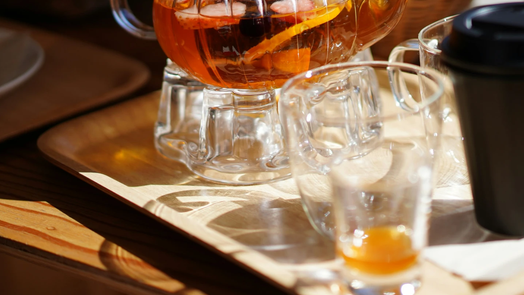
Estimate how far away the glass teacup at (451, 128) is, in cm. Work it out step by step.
Endpoints: (425, 26), (438, 187)
True size ~ 11.8 cm
Size in the image = sqrt((438 - 425)**2 + (187 - 26)**2) = 162 px
Focal length ~ 810 px
Depth = focal length * true size / size in the image = 810 * 11.8 / 162 = 59.0 cm
